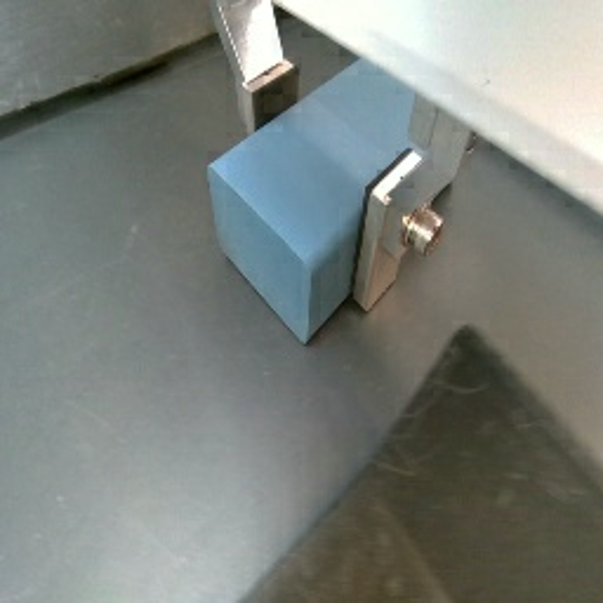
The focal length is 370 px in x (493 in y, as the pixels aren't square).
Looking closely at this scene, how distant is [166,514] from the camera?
10.4 centimetres

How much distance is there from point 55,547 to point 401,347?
0.114 meters

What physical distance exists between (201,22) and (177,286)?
0.479 feet

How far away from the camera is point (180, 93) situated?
208 mm

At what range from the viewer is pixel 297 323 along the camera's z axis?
5.02 inches

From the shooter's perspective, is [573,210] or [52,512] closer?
[52,512]

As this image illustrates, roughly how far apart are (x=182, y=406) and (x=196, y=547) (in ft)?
0.109

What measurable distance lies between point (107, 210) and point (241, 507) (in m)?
0.117

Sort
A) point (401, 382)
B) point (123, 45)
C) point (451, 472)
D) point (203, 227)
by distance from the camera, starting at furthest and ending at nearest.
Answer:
point (123, 45), point (203, 227), point (401, 382), point (451, 472)

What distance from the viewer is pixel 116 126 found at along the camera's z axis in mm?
193

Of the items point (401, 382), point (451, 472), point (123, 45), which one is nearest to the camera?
point (451, 472)

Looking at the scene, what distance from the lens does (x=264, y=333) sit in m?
0.133

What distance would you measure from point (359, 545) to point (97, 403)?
3.46 inches

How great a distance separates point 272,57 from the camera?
0.470 feet

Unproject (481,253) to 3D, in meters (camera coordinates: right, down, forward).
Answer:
(0.077, -0.016, 0.151)

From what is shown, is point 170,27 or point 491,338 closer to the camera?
point 491,338

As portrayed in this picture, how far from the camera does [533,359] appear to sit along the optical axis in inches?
5.02

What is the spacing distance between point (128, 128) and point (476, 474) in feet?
0.640

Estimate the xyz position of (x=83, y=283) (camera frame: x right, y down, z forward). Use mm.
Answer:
(-82, -6, 143)

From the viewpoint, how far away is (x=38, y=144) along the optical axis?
0.186m

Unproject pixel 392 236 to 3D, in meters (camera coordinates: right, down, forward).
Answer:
(0.032, -0.016, 0.120)

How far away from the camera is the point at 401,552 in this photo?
93mm

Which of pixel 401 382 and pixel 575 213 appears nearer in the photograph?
pixel 401 382
